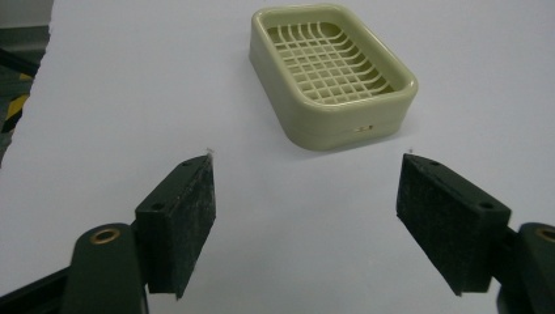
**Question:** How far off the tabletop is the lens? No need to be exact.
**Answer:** 5 inches.

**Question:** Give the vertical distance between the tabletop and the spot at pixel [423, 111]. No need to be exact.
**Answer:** 0 inches.

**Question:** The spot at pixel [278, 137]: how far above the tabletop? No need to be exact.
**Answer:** 0 inches.

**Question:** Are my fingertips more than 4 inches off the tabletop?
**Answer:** Nope.

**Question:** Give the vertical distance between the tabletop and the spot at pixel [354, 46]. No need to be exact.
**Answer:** 1 inch.

